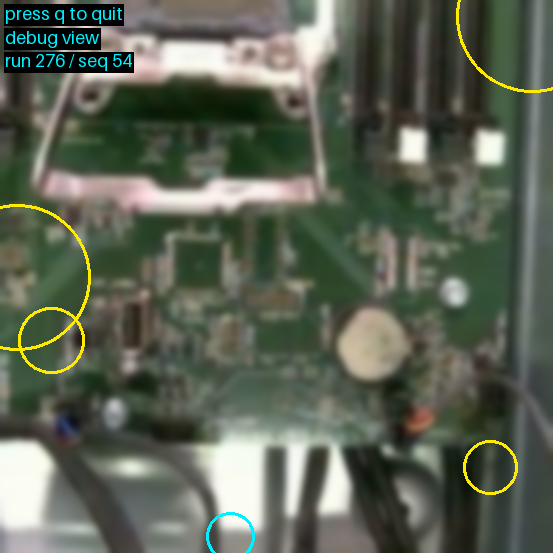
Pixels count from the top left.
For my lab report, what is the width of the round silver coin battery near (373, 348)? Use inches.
0.9 inches
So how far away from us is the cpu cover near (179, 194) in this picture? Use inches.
8.6 inches
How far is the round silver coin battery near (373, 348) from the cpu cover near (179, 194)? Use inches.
2.7 inches
